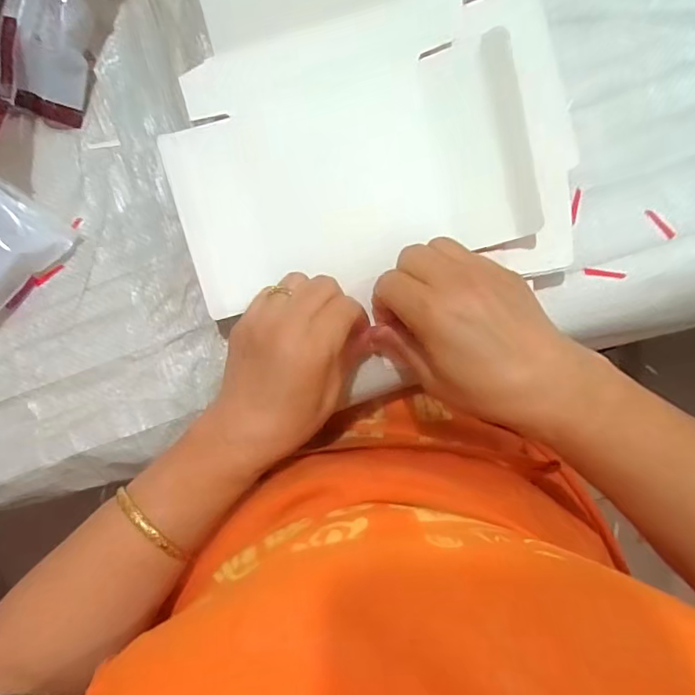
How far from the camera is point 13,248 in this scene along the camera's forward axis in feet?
1.175

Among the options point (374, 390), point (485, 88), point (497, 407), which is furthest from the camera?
point (374, 390)

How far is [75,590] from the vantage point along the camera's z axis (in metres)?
0.266

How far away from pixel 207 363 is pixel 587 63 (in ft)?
1.154

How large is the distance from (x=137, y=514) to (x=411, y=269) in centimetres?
22.5

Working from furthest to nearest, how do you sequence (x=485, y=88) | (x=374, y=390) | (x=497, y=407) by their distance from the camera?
(x=374, y=390), (x=485, y=88), (x=497, y=407)

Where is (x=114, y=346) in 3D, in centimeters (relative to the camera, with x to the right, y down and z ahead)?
(-18.1, 0.0, 37.5)

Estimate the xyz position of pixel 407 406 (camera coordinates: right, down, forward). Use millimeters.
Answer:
(45, 51, 436)

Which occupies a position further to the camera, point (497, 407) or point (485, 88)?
point (485, 88)

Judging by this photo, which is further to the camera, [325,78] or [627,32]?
[627,32]

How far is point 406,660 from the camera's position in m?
0.157

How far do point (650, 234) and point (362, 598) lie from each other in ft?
1.160

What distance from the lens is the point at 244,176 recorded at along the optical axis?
14.07 inches

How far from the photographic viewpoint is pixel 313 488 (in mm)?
324

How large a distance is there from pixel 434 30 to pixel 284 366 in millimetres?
244

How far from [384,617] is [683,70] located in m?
0.435

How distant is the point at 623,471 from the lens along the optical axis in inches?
11.76

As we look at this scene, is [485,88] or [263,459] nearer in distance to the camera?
[263,459]

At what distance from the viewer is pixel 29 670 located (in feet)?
0.813

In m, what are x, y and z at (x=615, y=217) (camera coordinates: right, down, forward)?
(0.187, -0.091, 0.414)

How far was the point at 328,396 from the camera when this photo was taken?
13.12 inches

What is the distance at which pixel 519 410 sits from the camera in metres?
0.307

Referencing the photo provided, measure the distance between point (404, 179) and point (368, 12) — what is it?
108mm
